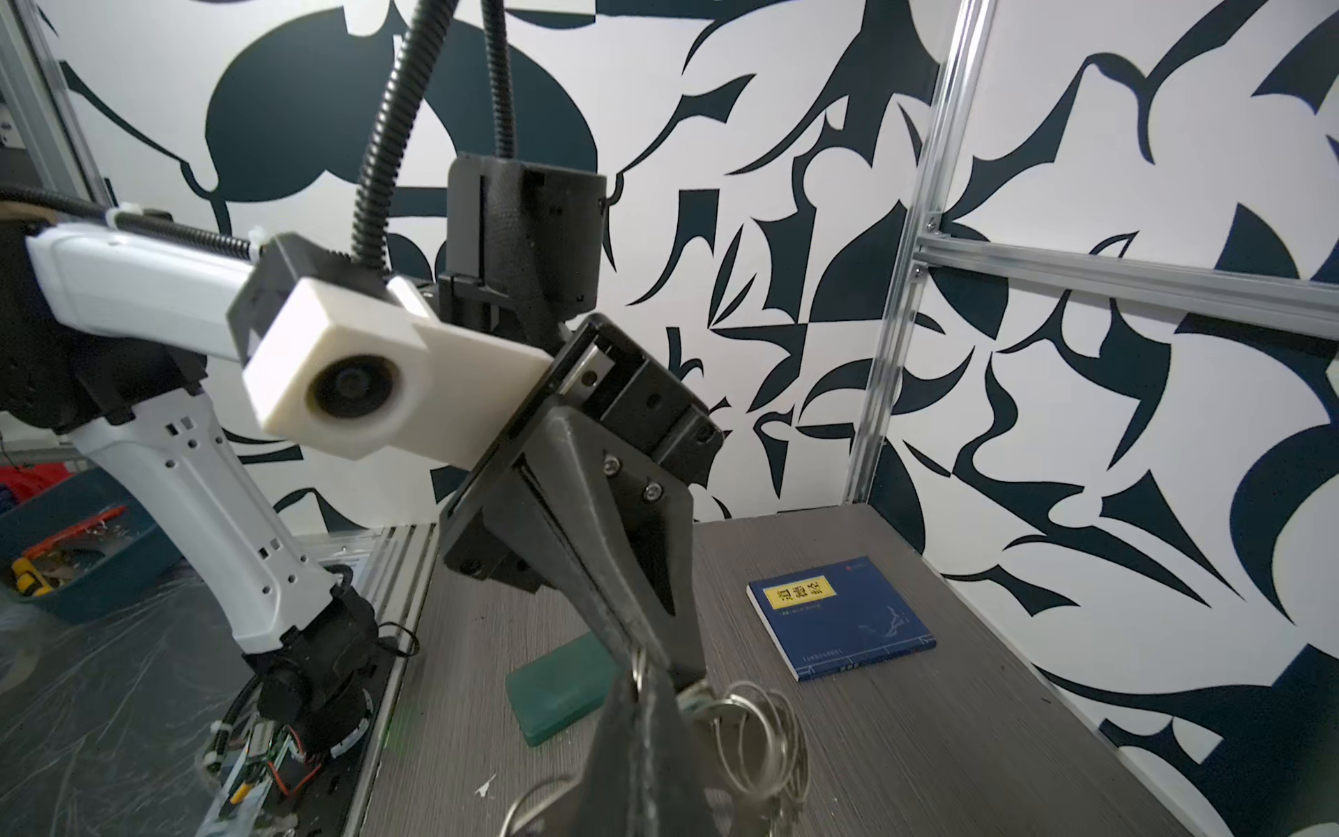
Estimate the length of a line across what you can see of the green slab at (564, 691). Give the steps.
Physical size ≈ 7.3 cm
Opposite edges: (545, 654), (579, 719)
Size in pixels = √((579 − 545)² + (719 − 654)²) = 73 px
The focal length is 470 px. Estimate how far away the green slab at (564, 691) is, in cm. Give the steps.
Distance from the camera = focal length × physical size / size in pixels = 470 × 7.3 / 73 = 47.0 cm
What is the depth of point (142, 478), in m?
0.316
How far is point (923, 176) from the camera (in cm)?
65.7
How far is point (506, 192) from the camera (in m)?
0.200
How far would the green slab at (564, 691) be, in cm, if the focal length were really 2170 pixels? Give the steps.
Distance from the camera = focal length × physical size / size in pixels = 2170 × 7.3 / 73 = 217.0 cm
